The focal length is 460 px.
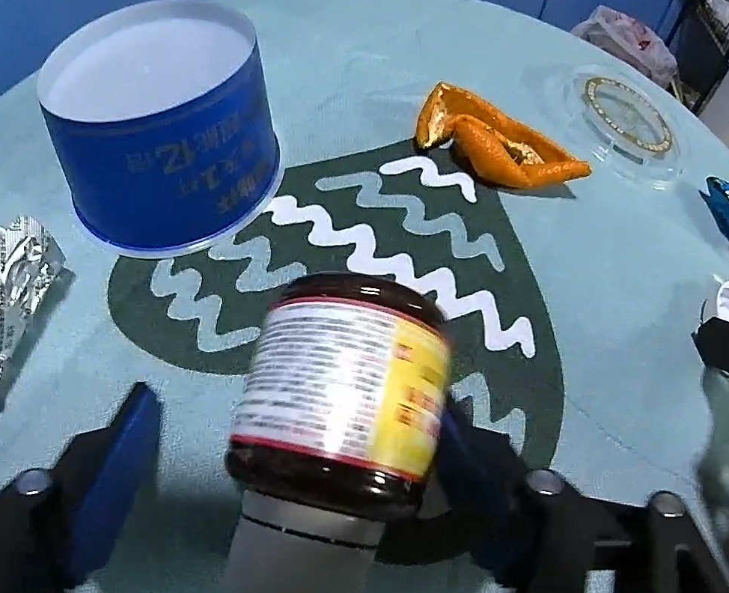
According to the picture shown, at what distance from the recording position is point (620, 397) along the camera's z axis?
0.447 ft

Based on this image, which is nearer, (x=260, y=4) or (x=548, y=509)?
(x=548, y=509)

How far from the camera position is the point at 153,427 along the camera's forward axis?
0.344 feet

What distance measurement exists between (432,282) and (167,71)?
0.102 metres

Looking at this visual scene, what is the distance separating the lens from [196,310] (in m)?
0.131

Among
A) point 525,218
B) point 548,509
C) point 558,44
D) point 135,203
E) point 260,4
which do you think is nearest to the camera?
point 548,509

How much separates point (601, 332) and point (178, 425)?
0.456 feet

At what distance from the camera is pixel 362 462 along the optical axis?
0.256 feet

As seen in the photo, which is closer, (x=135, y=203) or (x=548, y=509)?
(x=548, y=509)

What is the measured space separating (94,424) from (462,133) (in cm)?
15.8

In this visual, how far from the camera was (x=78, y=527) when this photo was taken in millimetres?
60

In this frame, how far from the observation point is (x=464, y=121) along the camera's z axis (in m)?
0.166

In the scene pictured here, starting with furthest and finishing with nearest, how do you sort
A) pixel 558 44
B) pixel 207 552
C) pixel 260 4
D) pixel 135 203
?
pixel 558 44, pixel 260 4, pixel 135 203, pixel 207 552

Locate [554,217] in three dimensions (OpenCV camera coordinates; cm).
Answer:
(7.5, -3.0, 16.8)

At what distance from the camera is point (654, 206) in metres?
0.183

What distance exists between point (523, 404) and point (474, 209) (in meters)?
0.072

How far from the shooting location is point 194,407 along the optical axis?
11.7 cm

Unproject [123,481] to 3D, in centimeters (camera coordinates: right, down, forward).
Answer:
(-4.9, 4.0, 8.2)

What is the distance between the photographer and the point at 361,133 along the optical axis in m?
0.175

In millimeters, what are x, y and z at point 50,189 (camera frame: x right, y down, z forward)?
(-120, -41, 145)

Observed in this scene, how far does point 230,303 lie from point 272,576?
8.2cm

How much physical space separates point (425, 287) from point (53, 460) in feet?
0.407

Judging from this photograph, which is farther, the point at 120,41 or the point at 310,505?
the point at 120,41
